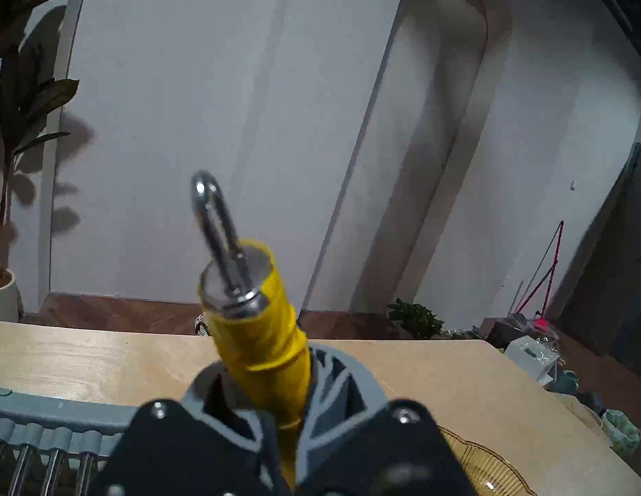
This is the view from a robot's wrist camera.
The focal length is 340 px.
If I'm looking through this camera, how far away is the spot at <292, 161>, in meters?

It's roughly 1.529 meters from the lens.

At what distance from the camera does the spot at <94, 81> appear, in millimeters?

The depth is 1219 millimeters.

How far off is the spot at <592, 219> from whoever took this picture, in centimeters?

Around 332.8 centimeters.

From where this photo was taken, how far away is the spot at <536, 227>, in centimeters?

Close to 290.0 centimeters.

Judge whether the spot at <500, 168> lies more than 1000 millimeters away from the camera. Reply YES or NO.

YES

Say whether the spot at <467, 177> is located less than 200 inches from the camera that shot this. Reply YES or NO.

YES

